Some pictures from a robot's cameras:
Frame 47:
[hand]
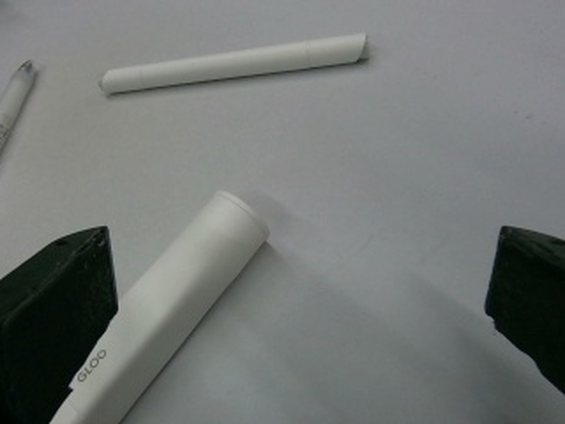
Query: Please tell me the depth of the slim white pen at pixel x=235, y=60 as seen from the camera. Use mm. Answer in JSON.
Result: {"result_mm": 191}
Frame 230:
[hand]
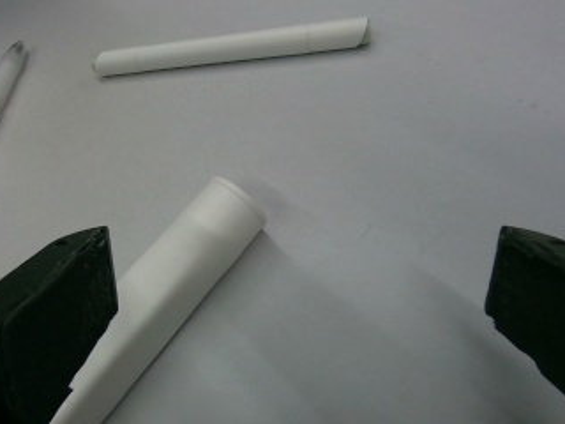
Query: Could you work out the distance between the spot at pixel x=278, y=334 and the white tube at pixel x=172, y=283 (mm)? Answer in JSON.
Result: {"result_mm": 36}
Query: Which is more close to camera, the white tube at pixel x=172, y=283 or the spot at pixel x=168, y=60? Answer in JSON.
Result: {"result": "white tube at pixel x=172, y=283"}
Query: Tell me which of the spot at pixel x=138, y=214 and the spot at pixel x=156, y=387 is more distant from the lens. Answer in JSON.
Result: {"result": "spot at pixel x=138, y=214"}
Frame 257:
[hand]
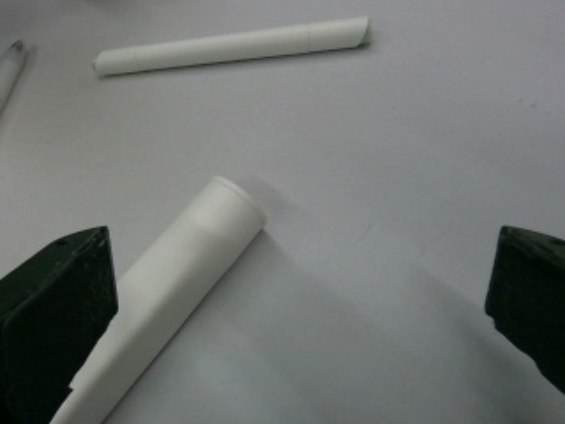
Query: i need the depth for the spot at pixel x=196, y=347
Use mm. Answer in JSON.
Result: {"result_mm": 120}
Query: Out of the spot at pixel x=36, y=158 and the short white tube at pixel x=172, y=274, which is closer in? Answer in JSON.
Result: {"result": "short white tube at pixel x=172, y=274"}
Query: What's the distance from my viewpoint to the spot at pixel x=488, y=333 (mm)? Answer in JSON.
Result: {"result_mm": 109}
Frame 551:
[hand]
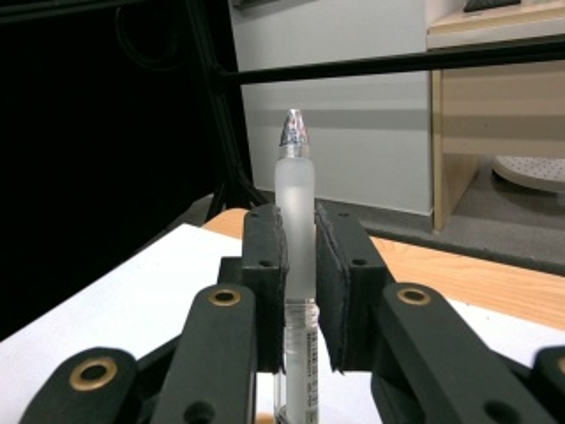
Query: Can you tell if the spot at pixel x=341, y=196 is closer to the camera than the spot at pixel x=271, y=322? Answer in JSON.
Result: {"result": false}
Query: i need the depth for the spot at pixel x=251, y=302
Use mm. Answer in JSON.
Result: {"result_mm": 67}
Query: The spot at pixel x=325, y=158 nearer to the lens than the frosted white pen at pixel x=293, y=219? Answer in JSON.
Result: {"result": false}
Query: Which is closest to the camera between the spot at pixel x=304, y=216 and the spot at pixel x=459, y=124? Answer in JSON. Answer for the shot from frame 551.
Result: {"result": "spot at pixel x=304, y=216"}
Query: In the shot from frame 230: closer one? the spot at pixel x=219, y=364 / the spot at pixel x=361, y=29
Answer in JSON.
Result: {"result": "spot at pixel x=219, y=364"}
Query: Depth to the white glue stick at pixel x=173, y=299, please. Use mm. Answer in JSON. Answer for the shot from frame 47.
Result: {"result_mm": 116}
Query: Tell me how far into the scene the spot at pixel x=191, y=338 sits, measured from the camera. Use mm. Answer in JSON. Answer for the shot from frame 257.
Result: {"result_mm": 122}
